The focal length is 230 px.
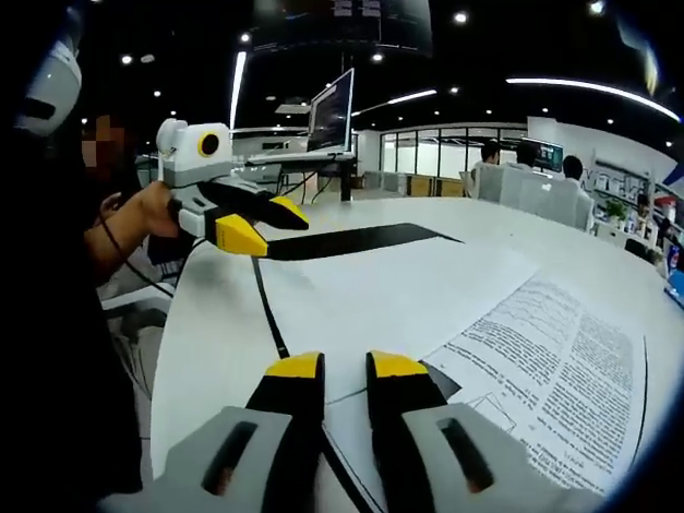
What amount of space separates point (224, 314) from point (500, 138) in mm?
6134

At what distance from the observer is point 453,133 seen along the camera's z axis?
4.773 m

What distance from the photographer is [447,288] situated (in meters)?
0.211

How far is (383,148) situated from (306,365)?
20.982 feet

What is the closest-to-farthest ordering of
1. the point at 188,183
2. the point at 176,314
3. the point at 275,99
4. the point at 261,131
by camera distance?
the point at 176,314
the point at 188,183
the point at 275,99
the point at 261,131

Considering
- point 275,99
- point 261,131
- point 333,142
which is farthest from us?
point 261,131

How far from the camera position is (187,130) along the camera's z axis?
170 mm

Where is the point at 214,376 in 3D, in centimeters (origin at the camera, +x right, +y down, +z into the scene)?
(-8.0, 7.5, 11.3)

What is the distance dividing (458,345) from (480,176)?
1845 millimetres

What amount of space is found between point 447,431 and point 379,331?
0.112 metres

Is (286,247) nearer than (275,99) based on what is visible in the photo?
Yes

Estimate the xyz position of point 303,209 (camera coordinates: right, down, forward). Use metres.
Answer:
(-0.109, -0.136, 0.641)

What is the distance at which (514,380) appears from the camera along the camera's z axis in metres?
0.094

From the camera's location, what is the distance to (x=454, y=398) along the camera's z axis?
94mm

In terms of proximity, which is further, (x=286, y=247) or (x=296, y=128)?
(x=296, y=128)

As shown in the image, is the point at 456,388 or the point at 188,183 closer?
the point at 456,388

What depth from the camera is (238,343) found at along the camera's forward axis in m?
0.145

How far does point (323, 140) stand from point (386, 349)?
67.3 cm

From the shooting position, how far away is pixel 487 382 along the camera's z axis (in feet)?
0.325

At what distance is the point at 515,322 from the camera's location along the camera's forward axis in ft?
0.475

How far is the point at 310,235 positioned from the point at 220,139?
224 mm

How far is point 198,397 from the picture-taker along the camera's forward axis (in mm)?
95

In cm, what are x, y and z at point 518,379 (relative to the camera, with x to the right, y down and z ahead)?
(10.8, 7.6, 9.4)
